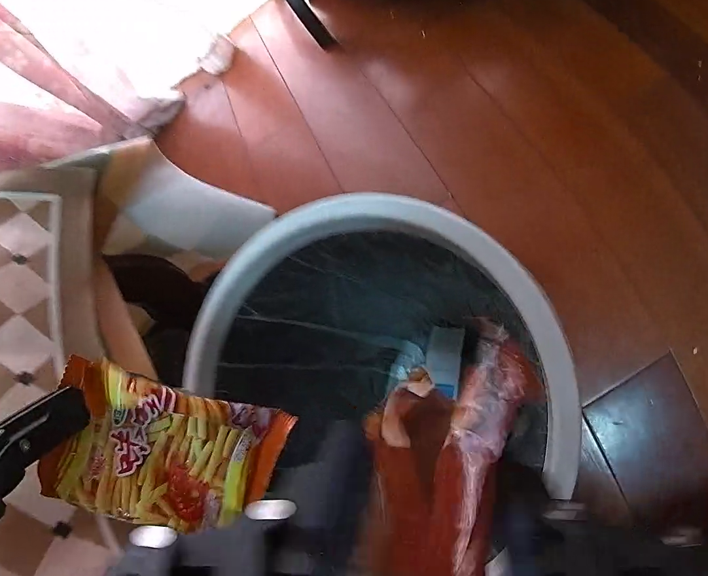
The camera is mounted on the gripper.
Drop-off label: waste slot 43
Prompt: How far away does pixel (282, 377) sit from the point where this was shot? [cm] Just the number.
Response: 33.1

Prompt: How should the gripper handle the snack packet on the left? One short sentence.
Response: Pinch it lightly by its sealed edge so the contents don't get crushed.

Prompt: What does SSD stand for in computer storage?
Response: Solid-state drive

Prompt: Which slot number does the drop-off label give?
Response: Slot 43

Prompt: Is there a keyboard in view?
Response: No, none visible.

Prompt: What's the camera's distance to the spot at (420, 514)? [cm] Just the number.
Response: 8.0

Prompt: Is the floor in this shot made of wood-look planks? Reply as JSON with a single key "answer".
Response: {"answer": "yes"}

